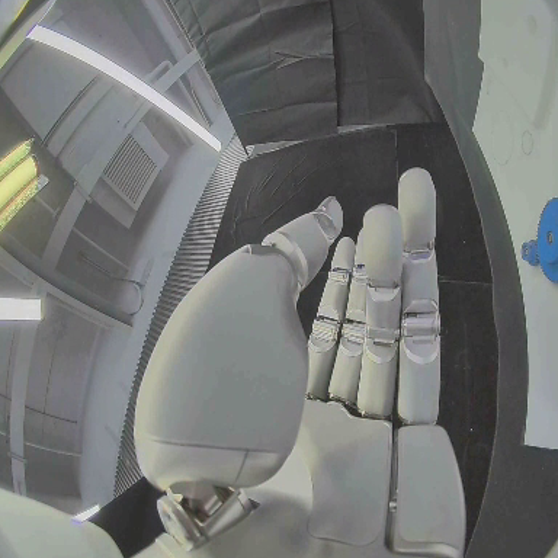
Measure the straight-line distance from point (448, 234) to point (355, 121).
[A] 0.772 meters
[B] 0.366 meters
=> A
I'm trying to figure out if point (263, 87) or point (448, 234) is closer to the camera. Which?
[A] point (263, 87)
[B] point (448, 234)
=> B
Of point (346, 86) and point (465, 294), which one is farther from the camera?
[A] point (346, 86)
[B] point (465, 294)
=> A
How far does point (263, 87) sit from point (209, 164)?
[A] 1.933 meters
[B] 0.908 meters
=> B
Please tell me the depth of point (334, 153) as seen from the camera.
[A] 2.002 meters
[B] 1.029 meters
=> B
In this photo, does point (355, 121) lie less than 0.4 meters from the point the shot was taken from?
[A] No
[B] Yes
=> A
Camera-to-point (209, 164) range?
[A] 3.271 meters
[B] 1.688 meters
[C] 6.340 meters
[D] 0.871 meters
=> B
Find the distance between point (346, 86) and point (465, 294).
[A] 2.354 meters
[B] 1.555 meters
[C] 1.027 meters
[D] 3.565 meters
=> C
